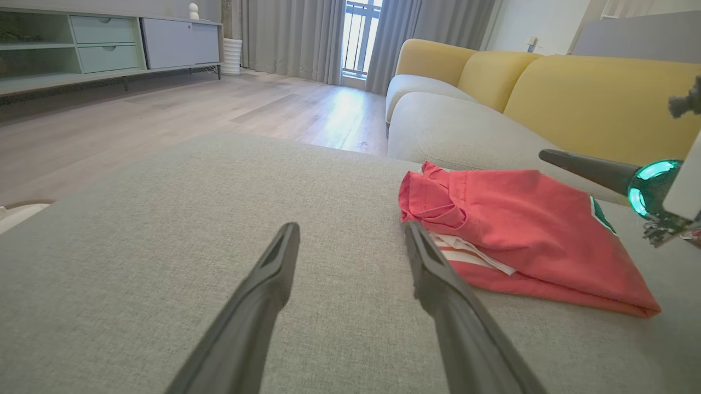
[request] Am I right that the spot at x=266, y=51 is closer to the camera than the yellow sofa seen at x=574, y=93, or not? Yes or no?
[reply] no
[request] Am I right that the spot at x=183, y=83 is closer to the camera than the spot at x=173, y=178, or not? Yes or no?
[reply] no
[request] Am I right that the spot at x=192, y=48 is closer to the camera than the spot at x=606, y=360, or not? Yes or no?
[reply] no
[request] Am I right that the spot at x=91, y=272 is closer to the camera than the spot at x=245, y=48, or not? Yes or no?
[reply] yes
[request] How far are the yellow sofa seen at x=574, y=93 and the spot at x=183, y=83 from each other, in cm?
[reply] 267 centimeters
[request] The spot at x=606, y=360 from the spot at x=245, y=48, distance, in cm?
[reply] 418 centimeters
[request] Checking: how far is the spot at x=173, y=178 from the spot at x=192, y=48, in cm?
[reply] 250 centimeters
